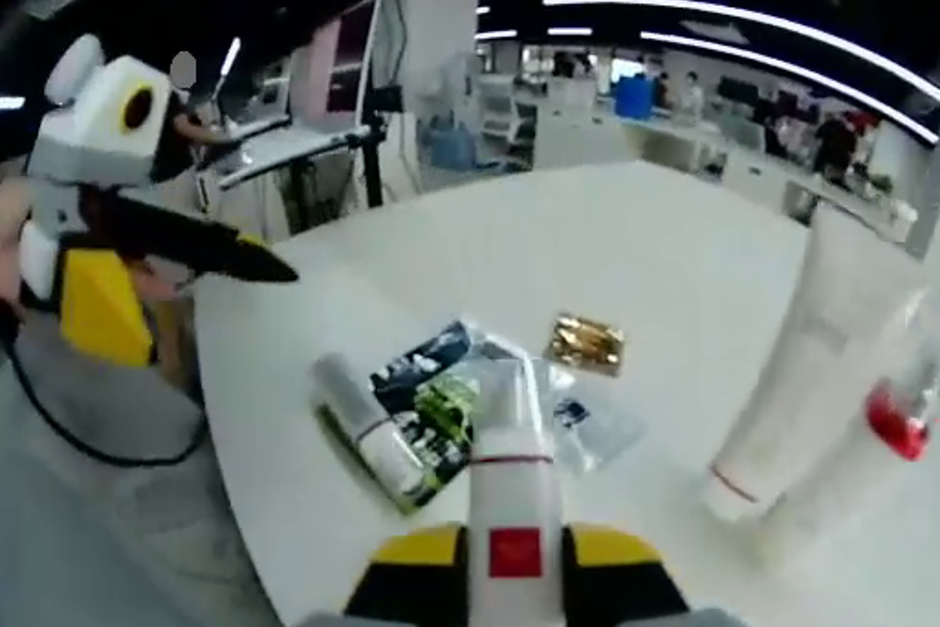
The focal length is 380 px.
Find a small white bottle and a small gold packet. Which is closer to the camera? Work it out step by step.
Small white bottle: at (347, 395), depth ≈ 23.1 cm
Small gold packet: at (590, 345), depth ≈ 33.3 cm
Compare the depths: 23.1 < 33.3
Answer: small white bottle
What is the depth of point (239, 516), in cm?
18.4
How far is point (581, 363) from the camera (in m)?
0.31
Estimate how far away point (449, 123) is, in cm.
344.1
